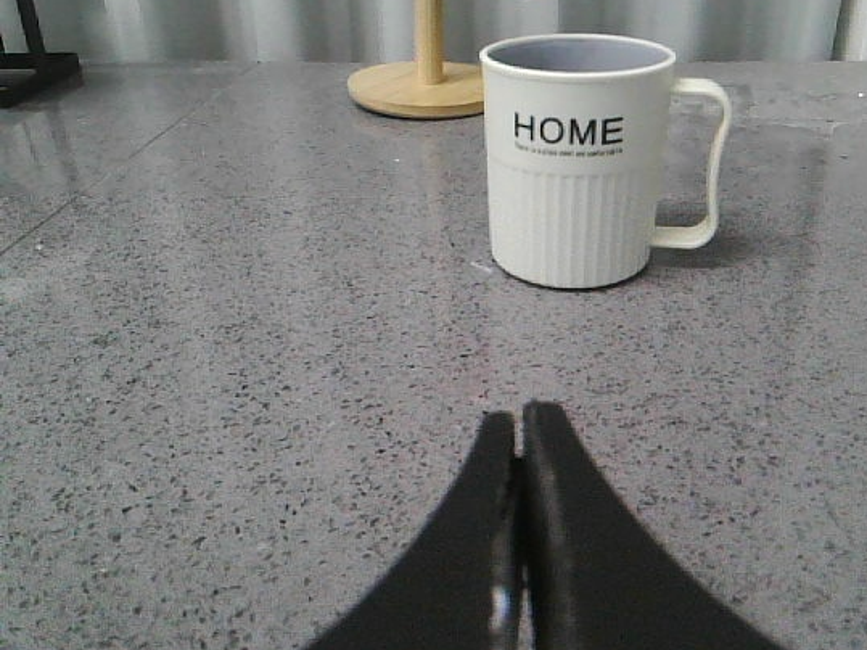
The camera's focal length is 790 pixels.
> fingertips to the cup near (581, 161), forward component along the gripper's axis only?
213 millimeters
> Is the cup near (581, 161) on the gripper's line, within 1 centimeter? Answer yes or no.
No
